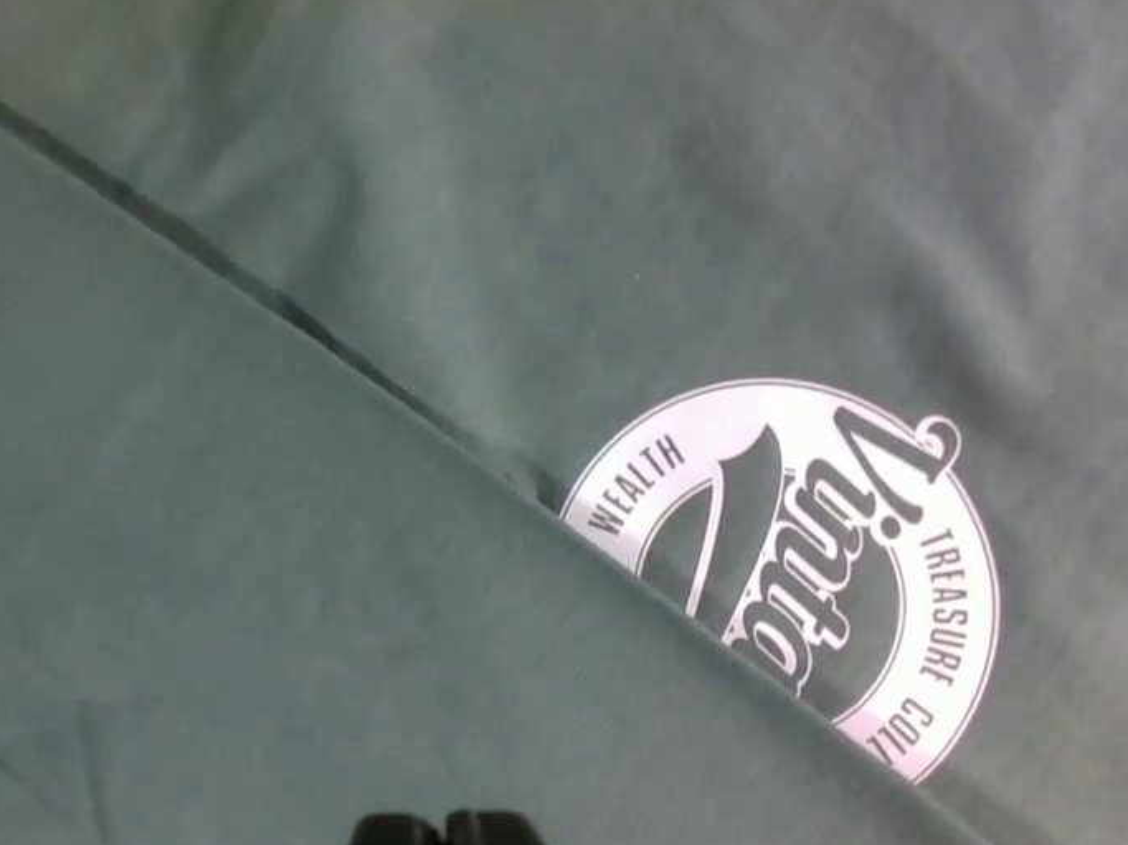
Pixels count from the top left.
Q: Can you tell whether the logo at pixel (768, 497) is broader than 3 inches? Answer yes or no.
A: no
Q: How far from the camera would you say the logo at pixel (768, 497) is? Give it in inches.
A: Roughly 10.9 inches from the viewpoint.
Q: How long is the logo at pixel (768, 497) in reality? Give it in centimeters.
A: close to 7.4 centimeters
